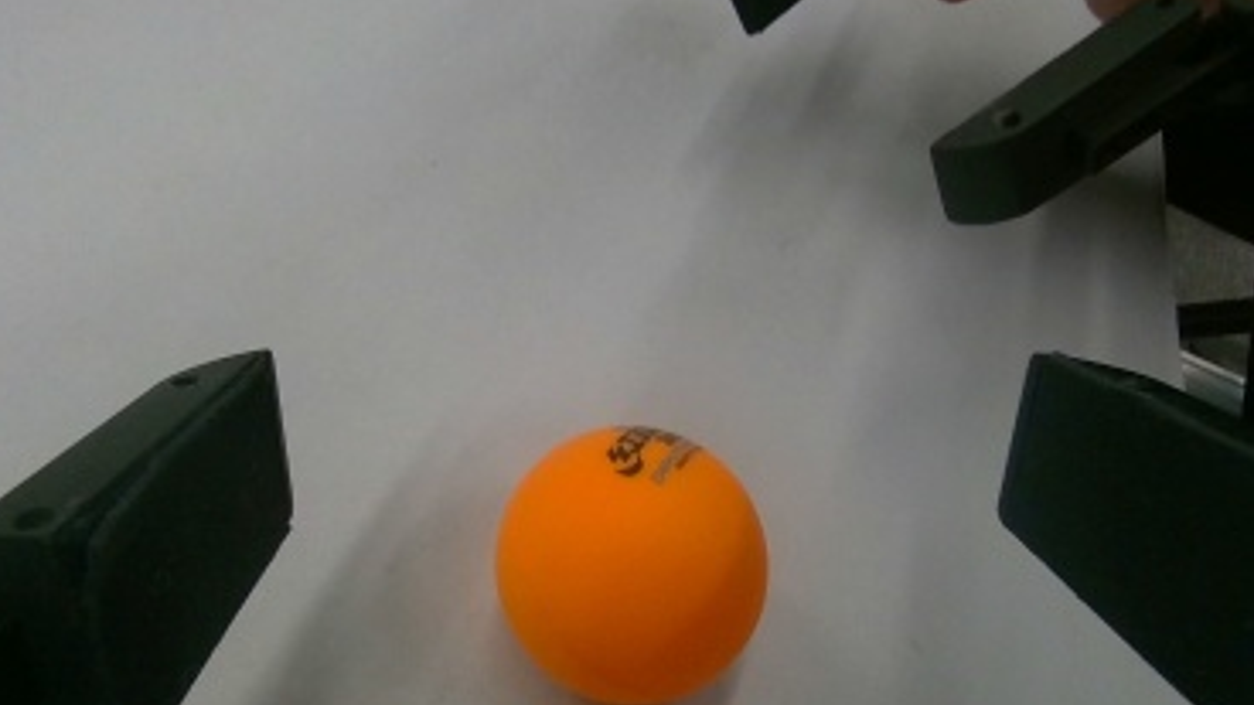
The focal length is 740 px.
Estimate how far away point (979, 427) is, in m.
0.163
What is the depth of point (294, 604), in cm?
11.8
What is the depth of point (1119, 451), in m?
0.077
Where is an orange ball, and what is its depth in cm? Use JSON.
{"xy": [632, 543], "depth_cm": 9.4}
